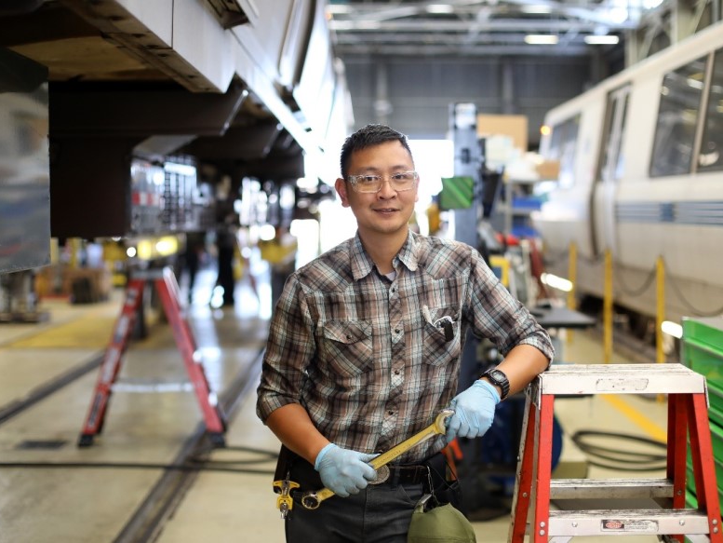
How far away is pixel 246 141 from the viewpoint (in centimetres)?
599

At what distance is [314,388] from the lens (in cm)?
236

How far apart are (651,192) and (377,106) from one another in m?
17.4

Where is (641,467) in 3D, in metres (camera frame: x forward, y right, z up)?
(5.40, 1.85, -1.29)

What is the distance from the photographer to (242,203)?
28.5ft

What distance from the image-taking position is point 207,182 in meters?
7.75

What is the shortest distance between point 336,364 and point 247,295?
13328mm

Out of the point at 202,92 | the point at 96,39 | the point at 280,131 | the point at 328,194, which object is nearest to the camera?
the point at 96,39

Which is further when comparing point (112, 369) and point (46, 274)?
point (46, 274)

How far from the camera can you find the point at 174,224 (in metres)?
5.79

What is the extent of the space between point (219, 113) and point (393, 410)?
86.7 inches

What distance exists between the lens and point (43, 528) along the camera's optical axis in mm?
4393

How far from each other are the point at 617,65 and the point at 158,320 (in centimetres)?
1635

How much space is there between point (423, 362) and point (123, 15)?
4.12ft

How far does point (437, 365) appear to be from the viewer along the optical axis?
2310 mm

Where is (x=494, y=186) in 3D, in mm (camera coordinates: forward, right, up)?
(6195, 1008, 641)

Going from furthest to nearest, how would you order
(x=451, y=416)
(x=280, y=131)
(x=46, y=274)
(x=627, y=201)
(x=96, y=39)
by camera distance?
(x=46, y=274) → (x=627, y=201) → (x=280, y=131) → (x=96, y=39) → (x=451, y=416)

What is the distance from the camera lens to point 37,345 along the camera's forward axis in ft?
32.6

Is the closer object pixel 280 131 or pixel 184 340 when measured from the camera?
pixel 184 340

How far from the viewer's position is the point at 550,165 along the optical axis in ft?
38.6

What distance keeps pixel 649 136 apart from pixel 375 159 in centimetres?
649

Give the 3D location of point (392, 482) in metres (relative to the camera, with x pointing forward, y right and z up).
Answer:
(2.29, 0.09, -0.59)

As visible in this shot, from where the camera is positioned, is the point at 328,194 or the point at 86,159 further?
the point at 328,194
